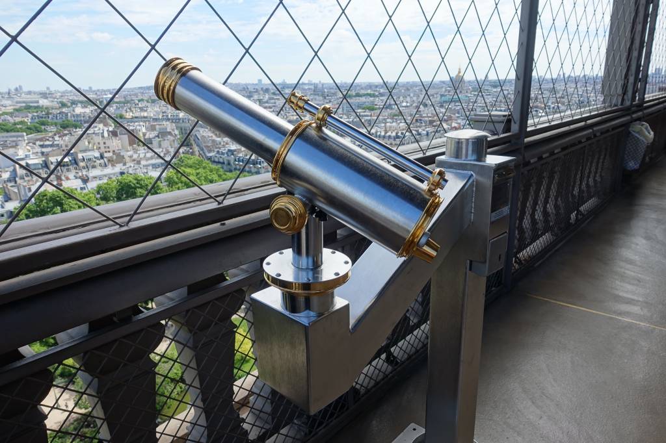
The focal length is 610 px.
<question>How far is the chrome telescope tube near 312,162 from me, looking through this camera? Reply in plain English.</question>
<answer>The depth of the chrome telescope tube near 312,162 is 91.2 cm.</answer>
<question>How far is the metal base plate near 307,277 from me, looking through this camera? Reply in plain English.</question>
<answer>The depth of the metal base plate near 307,277 is 98.6 cm.</answer>
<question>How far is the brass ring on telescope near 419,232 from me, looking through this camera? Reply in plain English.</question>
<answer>The depth of the brass ring on telescope near 419,232 is 88.2 cm.</answer>
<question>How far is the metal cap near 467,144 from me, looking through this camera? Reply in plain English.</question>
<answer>The depth of the metal cap near 467,144 is 141.8 cm.</answer>
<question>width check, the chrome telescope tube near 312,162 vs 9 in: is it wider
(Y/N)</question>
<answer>N</answer>
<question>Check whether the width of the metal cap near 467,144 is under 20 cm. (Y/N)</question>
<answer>Y</answer>
